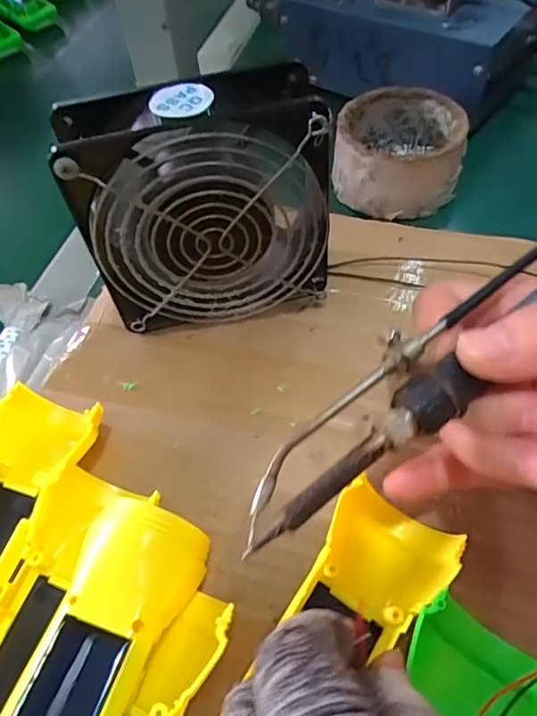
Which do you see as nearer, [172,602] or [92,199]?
[172,602]

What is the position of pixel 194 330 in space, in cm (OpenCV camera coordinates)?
(-4.3, -1.6, 31.2)

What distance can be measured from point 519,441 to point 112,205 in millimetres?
193

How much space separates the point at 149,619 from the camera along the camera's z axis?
201mm

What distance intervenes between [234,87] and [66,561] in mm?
226

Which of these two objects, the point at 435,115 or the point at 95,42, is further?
the point at 95,42

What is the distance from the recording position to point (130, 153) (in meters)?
0.226

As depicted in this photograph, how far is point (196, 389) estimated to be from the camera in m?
0.291

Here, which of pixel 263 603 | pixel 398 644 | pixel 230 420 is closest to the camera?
pixel 398 644

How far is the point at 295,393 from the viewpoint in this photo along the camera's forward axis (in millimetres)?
284

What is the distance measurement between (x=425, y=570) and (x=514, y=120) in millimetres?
366

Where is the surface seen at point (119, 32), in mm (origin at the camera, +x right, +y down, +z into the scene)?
(-118, -258, 425)

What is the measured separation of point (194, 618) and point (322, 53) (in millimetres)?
443

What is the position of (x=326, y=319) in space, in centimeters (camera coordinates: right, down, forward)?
(3.4, -2.3, 31.1)

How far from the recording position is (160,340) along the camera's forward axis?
0.313 m

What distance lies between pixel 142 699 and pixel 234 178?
0.700 ft

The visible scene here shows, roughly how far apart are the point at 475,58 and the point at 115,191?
28.0cm

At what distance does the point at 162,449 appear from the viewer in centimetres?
27.1

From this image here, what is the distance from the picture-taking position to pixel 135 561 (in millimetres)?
208

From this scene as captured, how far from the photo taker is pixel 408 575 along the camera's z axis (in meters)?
0.222

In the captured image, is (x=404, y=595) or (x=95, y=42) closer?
(x=404, y=595)

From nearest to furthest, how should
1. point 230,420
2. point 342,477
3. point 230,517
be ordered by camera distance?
point 342,477 → point 230,517 → point 230,420

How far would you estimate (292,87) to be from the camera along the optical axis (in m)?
0.253
